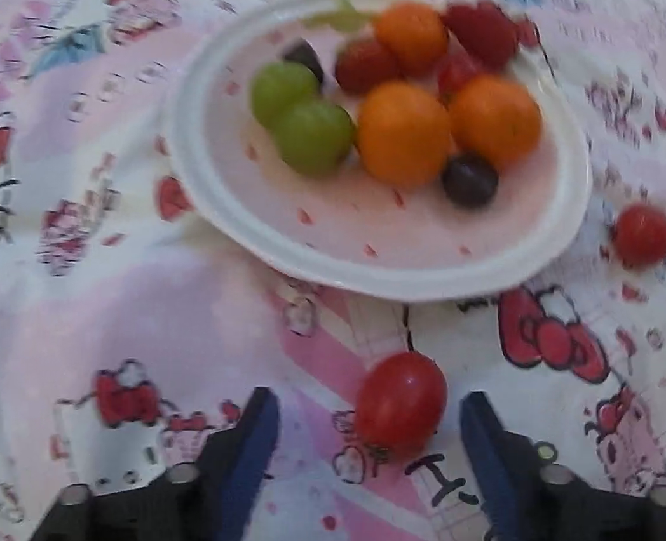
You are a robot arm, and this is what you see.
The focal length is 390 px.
pixel (480,257) z-depth (centimeters):
14.2
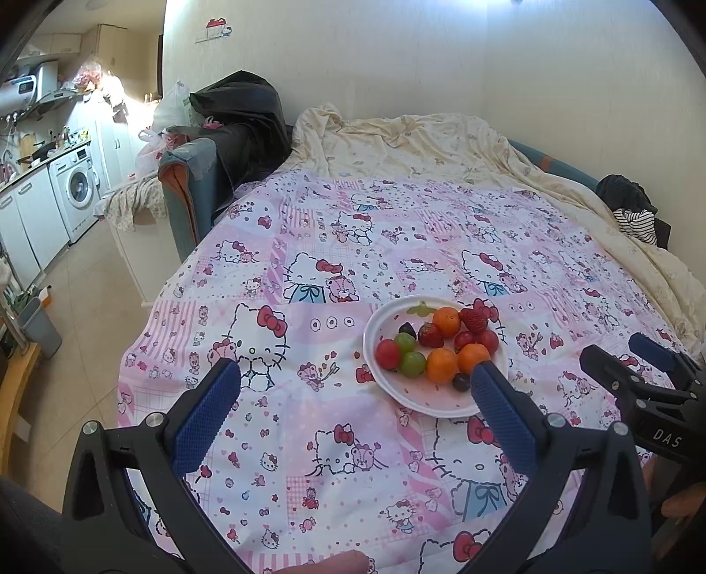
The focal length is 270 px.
pixel (199,266) z-depth (centimeters):
36.8
